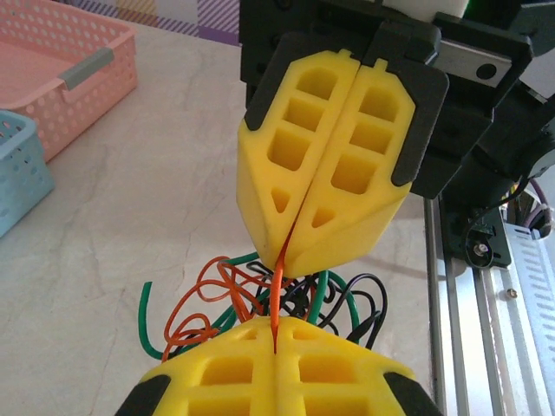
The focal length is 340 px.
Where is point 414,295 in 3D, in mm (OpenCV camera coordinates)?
(139, 85, 332)

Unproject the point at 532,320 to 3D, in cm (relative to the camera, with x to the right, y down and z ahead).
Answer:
(25.4, 10.8, 32.9)

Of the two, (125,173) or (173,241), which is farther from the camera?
(125,173)

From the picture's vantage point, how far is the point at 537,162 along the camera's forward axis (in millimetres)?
309

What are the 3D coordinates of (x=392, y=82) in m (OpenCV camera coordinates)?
(0.035, -0.037, 0.099)

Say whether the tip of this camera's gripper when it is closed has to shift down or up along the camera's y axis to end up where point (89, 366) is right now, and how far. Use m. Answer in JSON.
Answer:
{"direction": "down", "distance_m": 0.087}

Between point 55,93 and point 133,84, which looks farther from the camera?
point 133,84

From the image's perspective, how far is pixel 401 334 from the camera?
0.31m

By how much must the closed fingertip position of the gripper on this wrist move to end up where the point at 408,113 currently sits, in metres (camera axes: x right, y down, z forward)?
(0.038, -0.063, 0.004)

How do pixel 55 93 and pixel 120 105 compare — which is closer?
pixel 55 93

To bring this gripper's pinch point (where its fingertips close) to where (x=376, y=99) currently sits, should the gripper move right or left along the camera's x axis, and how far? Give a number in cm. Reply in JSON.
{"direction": "right", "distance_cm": 3.0}

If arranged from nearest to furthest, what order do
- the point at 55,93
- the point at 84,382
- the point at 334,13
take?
1. the point at 334,13
2. the point at 84,382
3. the point at 55,93

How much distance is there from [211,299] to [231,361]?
0.24m

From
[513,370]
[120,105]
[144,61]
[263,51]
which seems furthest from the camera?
[144,61]

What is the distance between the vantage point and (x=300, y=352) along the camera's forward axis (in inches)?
2.81

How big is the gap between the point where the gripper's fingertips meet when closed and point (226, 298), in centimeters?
22.5

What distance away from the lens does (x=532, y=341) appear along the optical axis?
31.3 cm

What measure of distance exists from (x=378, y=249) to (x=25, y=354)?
1.079 ft

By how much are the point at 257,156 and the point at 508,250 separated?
1.272 ft

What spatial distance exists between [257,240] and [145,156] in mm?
351

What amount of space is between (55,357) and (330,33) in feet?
0.98

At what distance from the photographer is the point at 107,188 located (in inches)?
14.67

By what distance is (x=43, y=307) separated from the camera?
286mm

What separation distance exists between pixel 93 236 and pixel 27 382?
5.20 inches

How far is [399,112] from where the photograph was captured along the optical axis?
0.10 m

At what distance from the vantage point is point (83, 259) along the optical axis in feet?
1.04

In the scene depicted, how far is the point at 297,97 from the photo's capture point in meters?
0.10
